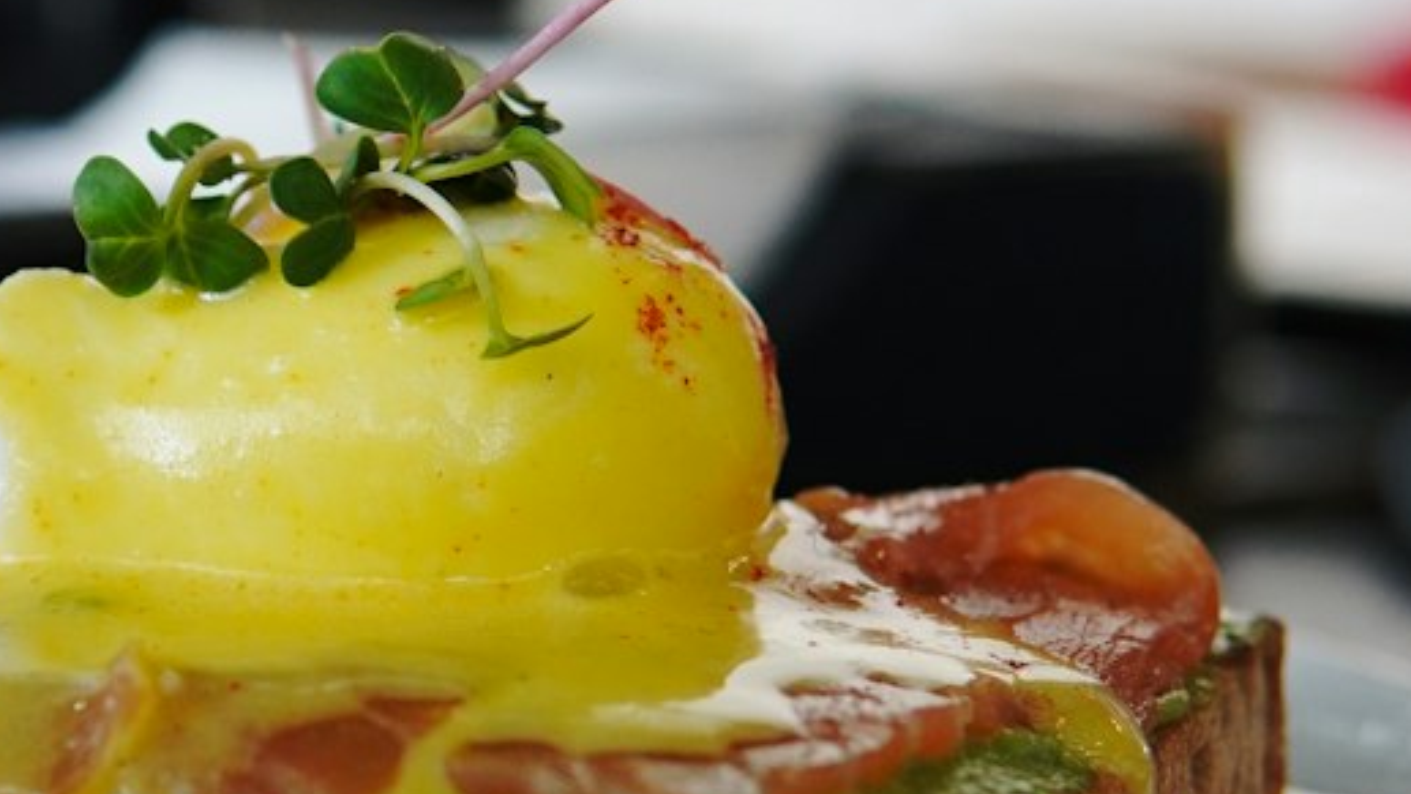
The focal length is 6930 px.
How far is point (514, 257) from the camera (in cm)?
47.4
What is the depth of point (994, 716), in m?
0.460
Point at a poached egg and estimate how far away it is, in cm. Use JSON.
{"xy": [334, 435], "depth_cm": 46.7}
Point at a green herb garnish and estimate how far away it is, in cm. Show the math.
Pixel: (347, 178)
Edges: (85, 238), (555, 132)
Apparent size = sqrt((555 - 85)^2 + (238 - 132)^2) = 482 px
Physical size: about 3.3 cm
Distance = focal length * physical size / apparent size = 6930 * 3.3 / 482 = 47.4 cm
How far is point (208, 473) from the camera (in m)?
0.469
